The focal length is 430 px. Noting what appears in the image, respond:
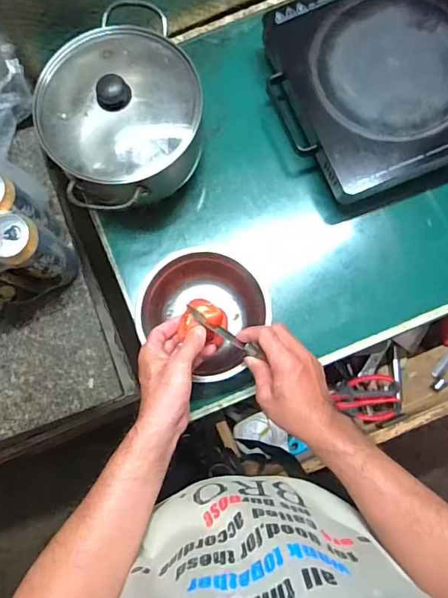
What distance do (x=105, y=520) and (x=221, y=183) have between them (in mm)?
495

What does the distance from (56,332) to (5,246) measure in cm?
18.7

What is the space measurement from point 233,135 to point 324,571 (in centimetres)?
59.8

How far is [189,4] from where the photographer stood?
0.721 metres

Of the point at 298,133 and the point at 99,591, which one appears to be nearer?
the point at 99,591

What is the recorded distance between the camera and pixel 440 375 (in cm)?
78.4

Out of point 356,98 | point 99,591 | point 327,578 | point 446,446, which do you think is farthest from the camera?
point 446,446

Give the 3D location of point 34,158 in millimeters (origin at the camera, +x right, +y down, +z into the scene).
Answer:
(-314, -232, 720)

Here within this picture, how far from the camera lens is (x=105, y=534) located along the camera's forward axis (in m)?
0.388

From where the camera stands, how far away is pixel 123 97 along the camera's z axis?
559mm

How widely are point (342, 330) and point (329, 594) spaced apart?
0.425m

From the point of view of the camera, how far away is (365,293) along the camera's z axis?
0.663 metres

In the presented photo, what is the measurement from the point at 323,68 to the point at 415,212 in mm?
253

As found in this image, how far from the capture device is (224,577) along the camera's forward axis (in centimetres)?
31.9

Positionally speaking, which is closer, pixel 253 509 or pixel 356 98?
pixel 253 509

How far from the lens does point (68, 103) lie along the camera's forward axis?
57.2 cm

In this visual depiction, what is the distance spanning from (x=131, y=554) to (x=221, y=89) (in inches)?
25.72

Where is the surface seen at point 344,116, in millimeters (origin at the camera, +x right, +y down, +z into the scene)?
(170, -258, 637)

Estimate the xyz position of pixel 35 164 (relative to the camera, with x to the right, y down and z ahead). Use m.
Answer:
(-0.311, -0.220, 0.717)

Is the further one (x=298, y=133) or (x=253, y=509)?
(x=298, y=133)

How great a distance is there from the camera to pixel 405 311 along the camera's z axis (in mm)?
664

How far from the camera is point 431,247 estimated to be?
68.0cm

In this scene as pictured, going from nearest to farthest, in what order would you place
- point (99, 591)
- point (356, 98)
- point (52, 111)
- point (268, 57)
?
point (99, 591), point (52, 111), point (356, 98), point (268, 57)
